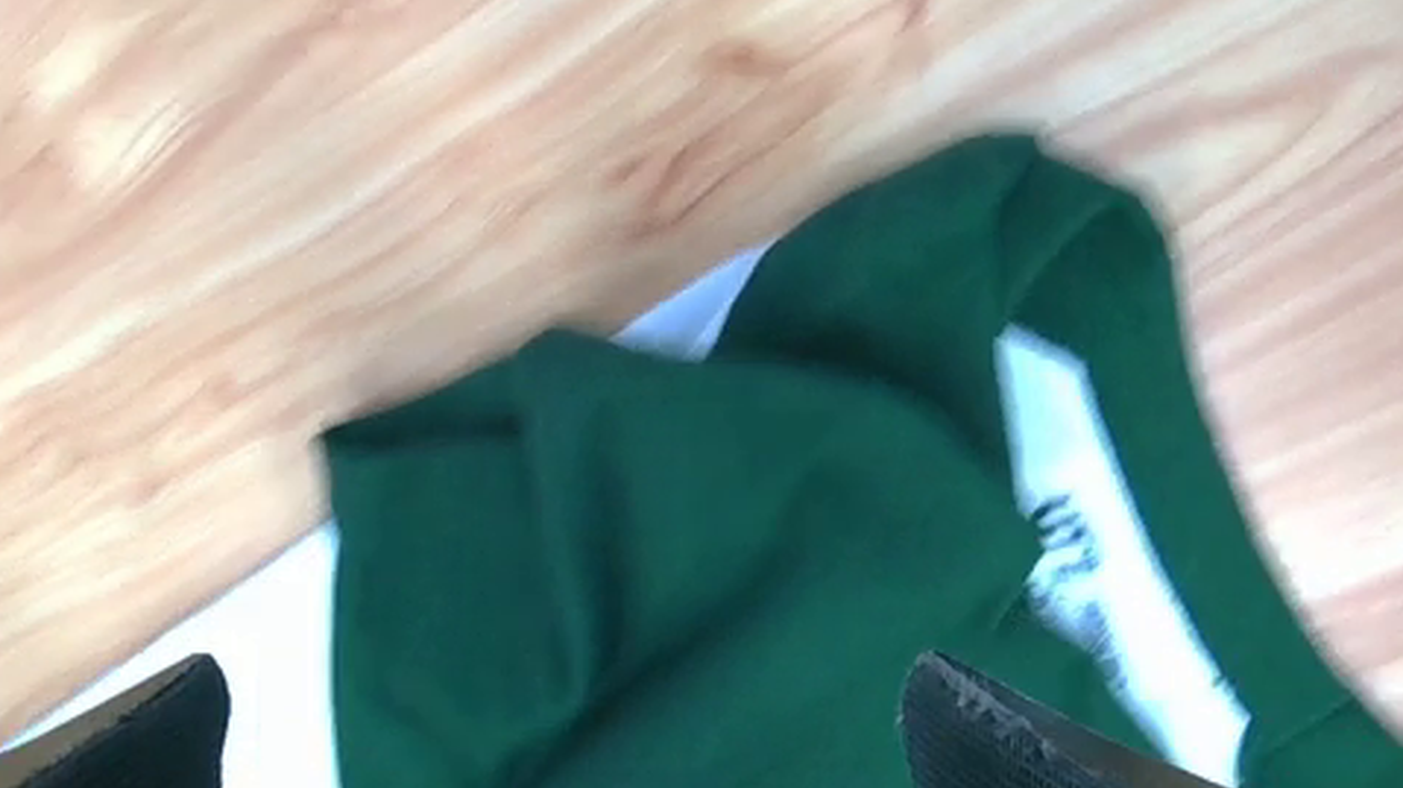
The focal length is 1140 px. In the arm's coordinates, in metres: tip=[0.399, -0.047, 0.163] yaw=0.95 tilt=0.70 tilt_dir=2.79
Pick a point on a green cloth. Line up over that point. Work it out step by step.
Green cloth: at (642, 587)
Where the gripper would land: (687, 516)
Offset right in the picture ~ -0.011 m
Offset up in the picture ~ -0.018 m
Picture right, in the arm's axes = (cos(yaw), sin(yaw)) = (cos(0.95), sin(0.95)) = (0.582, 0.813)
Picture up, in the arm's axes = (-sin(yaw), cos(yaw)) = (-0.813, 0.582)
Move = offset right * picture right + offset up * picture up = -0.011 * (0.582, 0.813) + (-0.018) * (-0.813, 0.582) = (0.008, -0.019) m
Target = tip + move = (0.399, -0.047) + (0.008, -0.019) = (0.407, -0.066) m
Length of the move = sqrt(0.008**2 + (-0.019)**2) = 0.021 m
Already lined up (within 0.02 m)? 0.021 >= 0.02, so no
